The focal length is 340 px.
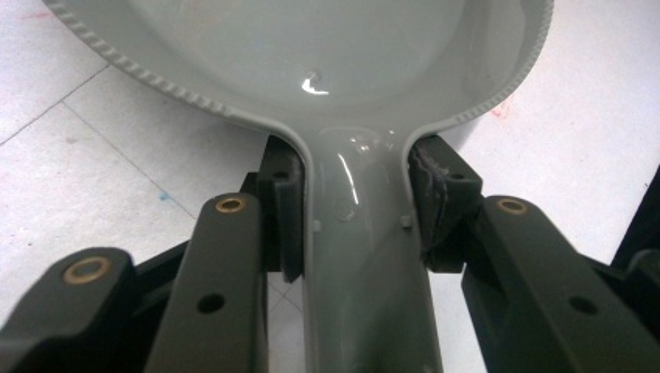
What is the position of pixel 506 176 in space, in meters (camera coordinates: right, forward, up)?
(0.075, 0.143, 0.004)

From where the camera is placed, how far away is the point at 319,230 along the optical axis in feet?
0.286

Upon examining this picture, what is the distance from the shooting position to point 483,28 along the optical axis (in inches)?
5.09

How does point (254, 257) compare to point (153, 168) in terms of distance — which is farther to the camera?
point (153, 168)

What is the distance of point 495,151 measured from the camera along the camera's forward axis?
0.144m

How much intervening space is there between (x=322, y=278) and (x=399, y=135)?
45mm

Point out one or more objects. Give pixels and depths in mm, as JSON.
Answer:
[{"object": "grey dustpan", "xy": [312, 47], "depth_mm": 118}]

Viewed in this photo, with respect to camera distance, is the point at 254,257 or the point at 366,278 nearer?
the point at 254,257

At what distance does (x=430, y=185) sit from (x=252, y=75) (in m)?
0.066

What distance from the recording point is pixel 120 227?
0.336 feet

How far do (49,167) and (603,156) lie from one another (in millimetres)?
224

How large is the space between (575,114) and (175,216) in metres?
0.180

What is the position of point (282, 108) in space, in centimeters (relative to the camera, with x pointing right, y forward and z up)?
(-1.5, 10.7, 2.5)

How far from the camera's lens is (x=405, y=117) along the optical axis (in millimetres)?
107

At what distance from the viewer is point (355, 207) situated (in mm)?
89

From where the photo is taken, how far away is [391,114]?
0.110 metres

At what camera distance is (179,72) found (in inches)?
3.59

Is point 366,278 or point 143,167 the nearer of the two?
point 366,278
